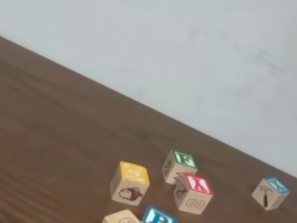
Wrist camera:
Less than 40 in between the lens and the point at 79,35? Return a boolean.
true
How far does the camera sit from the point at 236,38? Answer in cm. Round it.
It's 58 cm away.
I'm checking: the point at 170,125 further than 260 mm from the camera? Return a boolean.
true
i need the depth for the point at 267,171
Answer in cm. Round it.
Somewhere near 61 cm.
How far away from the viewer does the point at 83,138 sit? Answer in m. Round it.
Looks like 0.47 m.
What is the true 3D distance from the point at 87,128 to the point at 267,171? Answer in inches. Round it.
About 12 in, straight-line.
